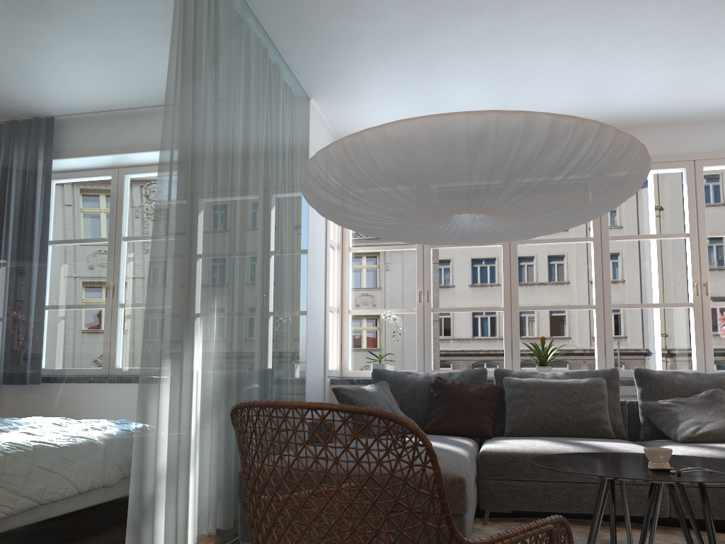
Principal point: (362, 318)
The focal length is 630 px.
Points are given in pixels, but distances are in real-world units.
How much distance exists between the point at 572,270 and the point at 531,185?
5770cm

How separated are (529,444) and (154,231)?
231 centimetres

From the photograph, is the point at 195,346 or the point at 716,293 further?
the point at 716,293

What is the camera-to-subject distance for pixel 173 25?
2575 mm

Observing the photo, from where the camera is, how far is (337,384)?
15.9ft

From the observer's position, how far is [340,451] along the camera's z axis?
2.99 m

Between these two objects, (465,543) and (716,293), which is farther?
(716,293)

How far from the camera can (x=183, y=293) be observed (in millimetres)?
2610

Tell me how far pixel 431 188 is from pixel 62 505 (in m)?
1.60

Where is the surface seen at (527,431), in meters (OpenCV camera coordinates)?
(1.04, 0.71, 3.95)

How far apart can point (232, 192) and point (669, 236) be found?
3.40 m

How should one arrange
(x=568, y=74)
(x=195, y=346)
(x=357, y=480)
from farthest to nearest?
(x=568, y=74)
(x=195, y=346)
(x=357, y=480)

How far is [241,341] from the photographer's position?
320 cm

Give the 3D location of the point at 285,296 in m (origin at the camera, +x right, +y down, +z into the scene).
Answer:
(-0.48, -0.14, 3.87)

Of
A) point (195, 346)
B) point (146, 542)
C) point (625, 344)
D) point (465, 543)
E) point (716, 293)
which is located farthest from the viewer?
point (625, 344)

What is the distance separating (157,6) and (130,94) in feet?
1.51

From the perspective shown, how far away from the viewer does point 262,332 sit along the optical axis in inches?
137

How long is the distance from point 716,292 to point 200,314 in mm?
53680

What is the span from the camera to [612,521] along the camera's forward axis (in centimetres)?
219

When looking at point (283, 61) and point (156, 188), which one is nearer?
point (156, 188)

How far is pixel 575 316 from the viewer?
56.3 metres

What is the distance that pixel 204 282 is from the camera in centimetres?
281

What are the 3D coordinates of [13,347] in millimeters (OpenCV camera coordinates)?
(-943, 77, 1694)
